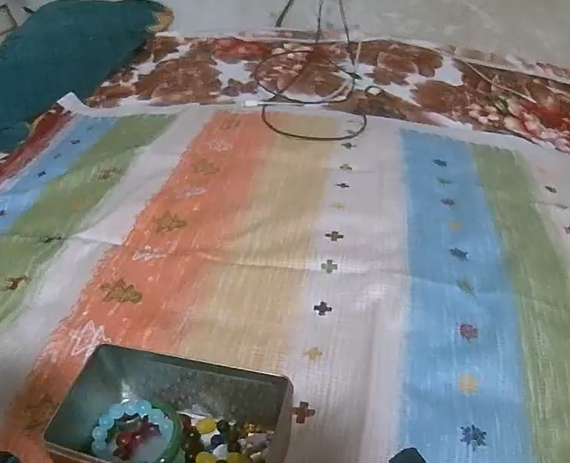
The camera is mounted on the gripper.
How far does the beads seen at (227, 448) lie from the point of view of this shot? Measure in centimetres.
30.1
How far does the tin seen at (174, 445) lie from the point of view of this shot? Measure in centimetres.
29.4
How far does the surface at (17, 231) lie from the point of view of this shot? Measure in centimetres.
54.1
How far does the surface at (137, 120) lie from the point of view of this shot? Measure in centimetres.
81.6
